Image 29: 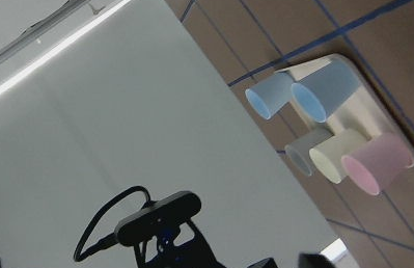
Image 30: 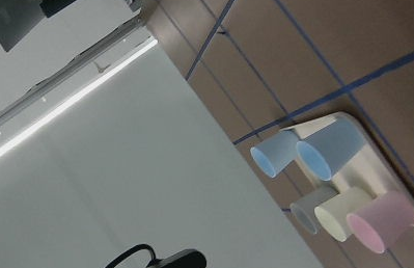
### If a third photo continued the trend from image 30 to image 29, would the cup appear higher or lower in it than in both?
Higher

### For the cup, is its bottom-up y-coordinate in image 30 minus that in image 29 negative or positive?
Negative

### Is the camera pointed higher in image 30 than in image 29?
Yes

